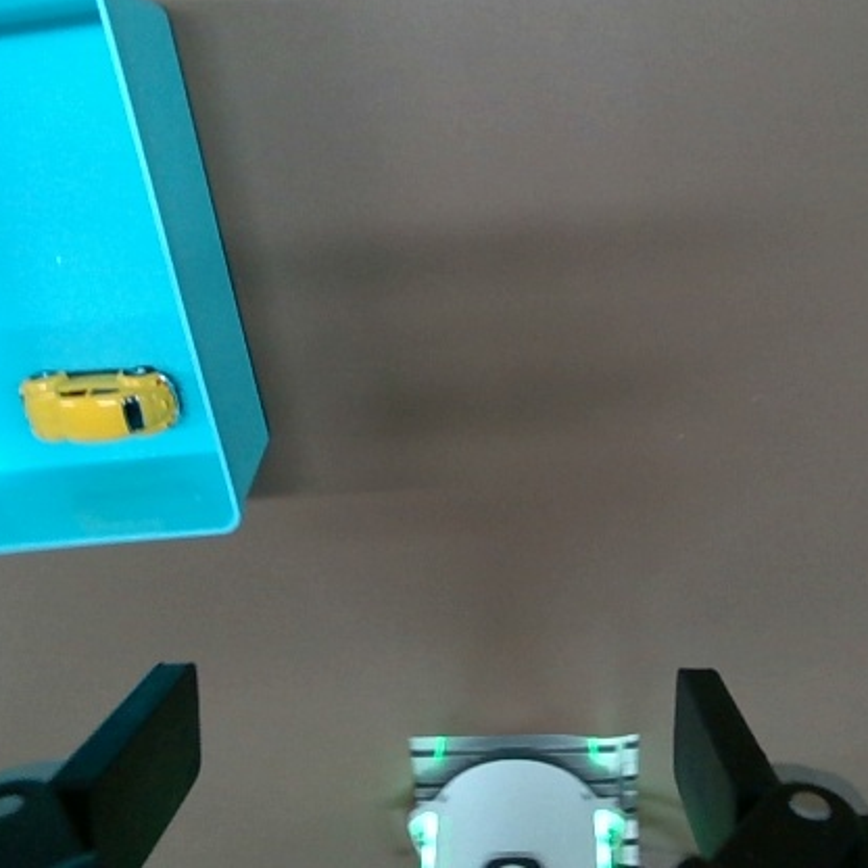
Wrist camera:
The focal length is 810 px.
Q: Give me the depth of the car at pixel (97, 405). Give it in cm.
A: 54.2 cm
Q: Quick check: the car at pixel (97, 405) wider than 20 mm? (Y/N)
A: Y
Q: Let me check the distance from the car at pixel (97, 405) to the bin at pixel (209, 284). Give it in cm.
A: 12.9 cm
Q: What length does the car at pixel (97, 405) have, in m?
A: 0.102 m
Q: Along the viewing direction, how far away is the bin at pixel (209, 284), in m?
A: 0.495 m
